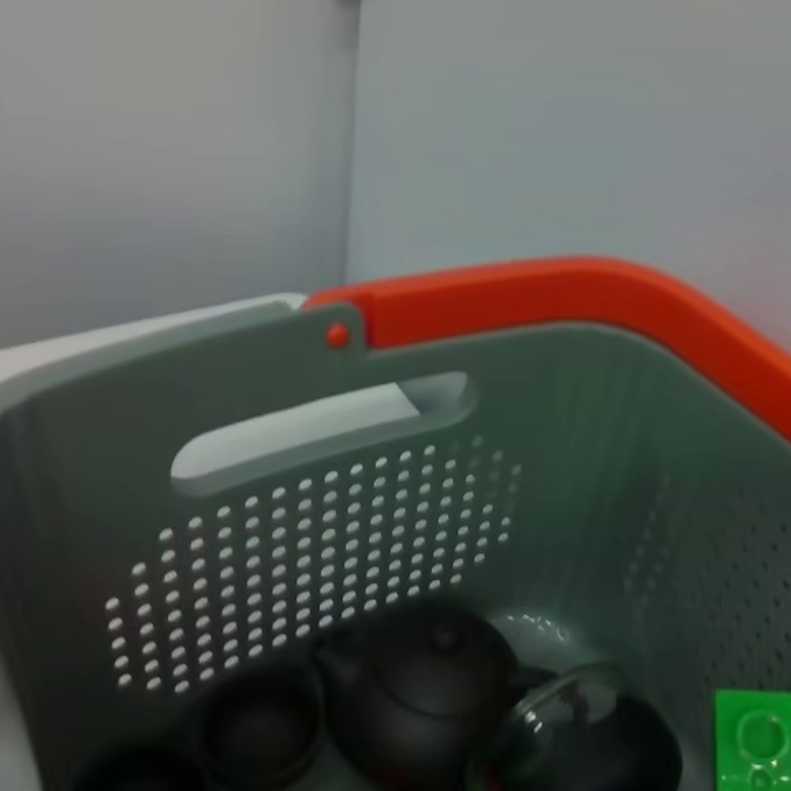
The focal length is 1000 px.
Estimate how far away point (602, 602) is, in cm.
46.4
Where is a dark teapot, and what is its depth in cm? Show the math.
Location: (417, 683)
Endpoints: (328, 718), (512, 681)
Apparent span = sqrt((512 - 328)**2 + (718 - 681)**2) = 188 px
Actual span ~ 7.4 cm
Depth = focal length * actual span / apparent span = 1000 * 7.4 / 188 = 39.4 cm
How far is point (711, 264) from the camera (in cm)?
40.8
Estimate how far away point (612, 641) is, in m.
0.47
